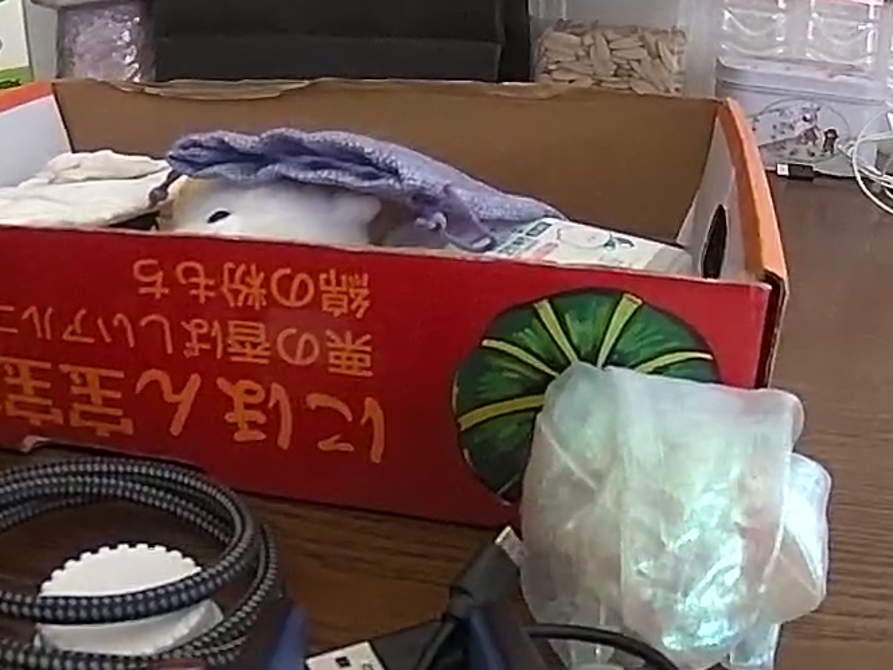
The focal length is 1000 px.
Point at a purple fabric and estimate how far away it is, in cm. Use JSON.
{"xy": [455, 205], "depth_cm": 26.5}
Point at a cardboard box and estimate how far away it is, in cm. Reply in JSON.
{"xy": [381, 381], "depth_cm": 22.5}
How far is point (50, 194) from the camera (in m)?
0.34
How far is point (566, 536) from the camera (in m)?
0.15
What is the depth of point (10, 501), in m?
0.22
